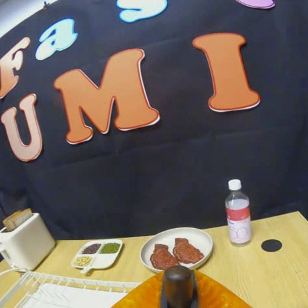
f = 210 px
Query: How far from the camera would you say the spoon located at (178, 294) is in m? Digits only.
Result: 0.080
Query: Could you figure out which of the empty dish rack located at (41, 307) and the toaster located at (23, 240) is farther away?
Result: toaster
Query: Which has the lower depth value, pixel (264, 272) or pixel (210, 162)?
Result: pixel (264, 272)
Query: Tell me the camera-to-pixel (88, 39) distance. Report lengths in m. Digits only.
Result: 0.641
